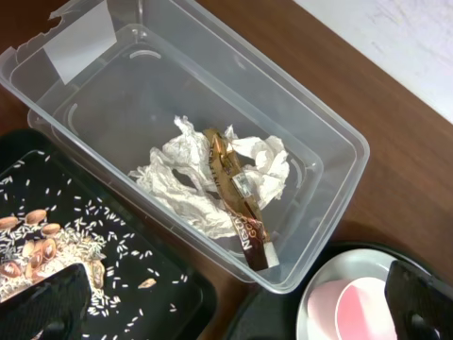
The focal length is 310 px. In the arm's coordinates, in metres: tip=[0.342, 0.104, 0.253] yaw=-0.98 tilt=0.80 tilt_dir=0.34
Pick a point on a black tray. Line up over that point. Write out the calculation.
Black tray: at (23, 156)
Spot straight below the gripper: (180, 270)
Offset right in the picture ≈ -0.177 m
Offset up in the picture ≈ 0.115 m
Picture right, in the arm's axes = (cos(yaw), sin(yaw)) = (cos(-0.98), sin(-0.98)) = (0.557, -0.830)
Picture up, in the arm's axes = (-sin(yaw), cos(yaw)) = (0.830, 0.557)
Move = offset right × picture right + offset up × picture up = -0.177 × (0.557, -0.830) + 0.115 × (0.830, 0.557) = (-0.003, 0.211) m
New position = tip + move = (0.342, 0.104) + (-0.003, 0.211) = (0.339, 0.315) m
Distance to move = √((-0.003)² + 0.211²) = 0.211 m
Lined up before moving (within 0.02 m)? 0.211 ≥ 0.02, so no
